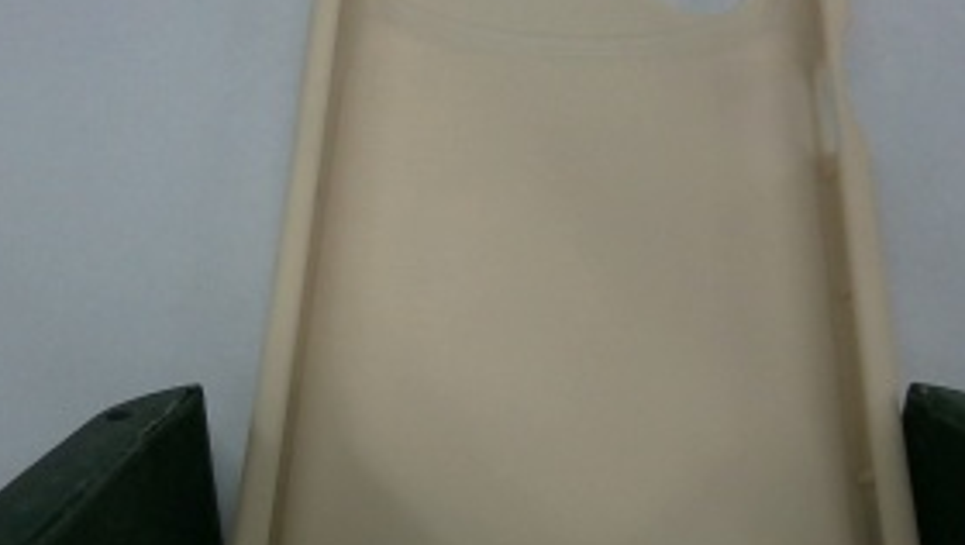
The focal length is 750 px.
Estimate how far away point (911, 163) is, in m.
0.11
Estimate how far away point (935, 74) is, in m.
0.12
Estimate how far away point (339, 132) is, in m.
0.10
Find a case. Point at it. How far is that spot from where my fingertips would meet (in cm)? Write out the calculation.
Where the fingertips would meet: pixel (543, 414), depth ≈ 11.2 cm
Case: pixel (566, 305), depth ≈ 9.4 cm
Ahead = object depth - fingertip depth = 9.4 - 11.2 = -1.8 cm
Right of the fingertips ≈ 0.2 cm
Down from the fingertips ≈ -1.5 cm
Straight-line distance = √(ahead² + right² + down²) = √((-1.8)² + 0.2² + (-1.5)²) = 2.4 cm
